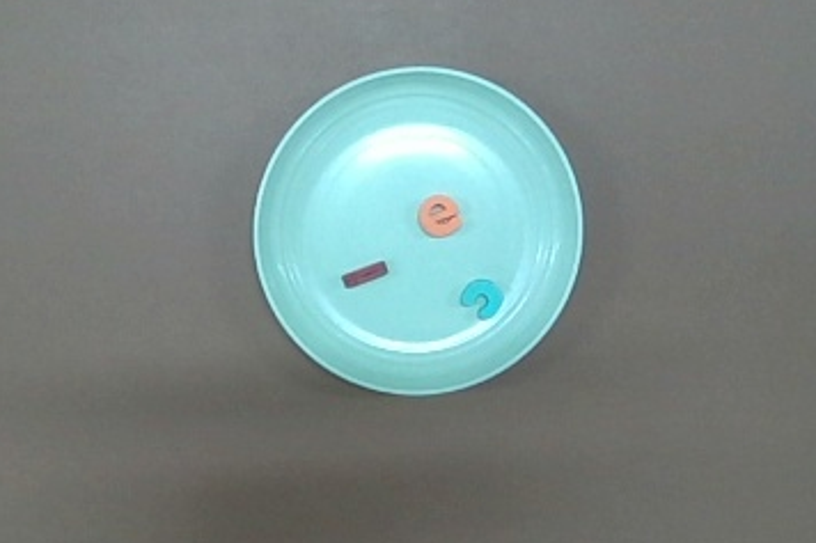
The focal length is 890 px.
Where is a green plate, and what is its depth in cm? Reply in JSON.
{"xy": [379, 156], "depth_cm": 54.6}
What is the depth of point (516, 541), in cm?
58.7
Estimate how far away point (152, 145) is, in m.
0.552
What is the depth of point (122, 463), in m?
0.582
